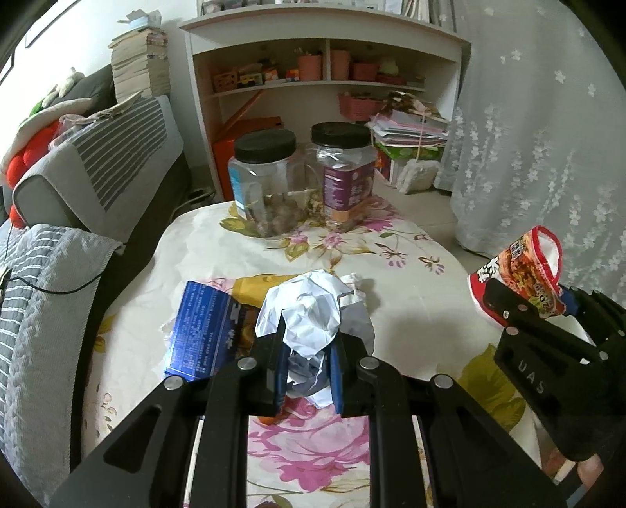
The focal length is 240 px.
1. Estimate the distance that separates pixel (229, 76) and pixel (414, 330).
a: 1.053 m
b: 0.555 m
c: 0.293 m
a
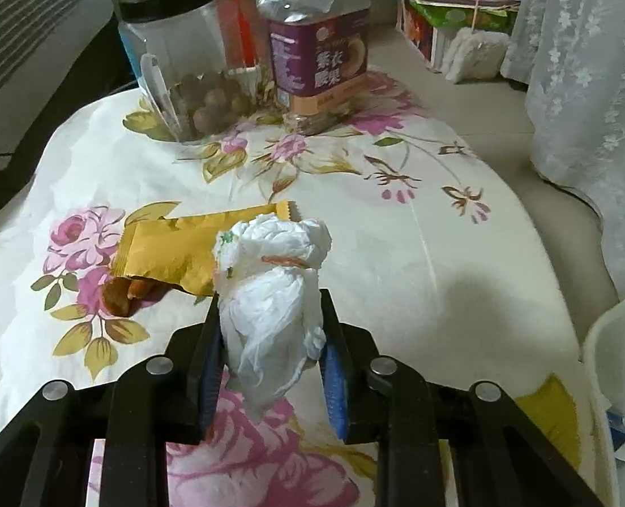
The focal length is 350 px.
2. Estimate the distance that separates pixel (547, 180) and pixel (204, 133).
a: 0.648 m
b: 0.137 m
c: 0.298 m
a
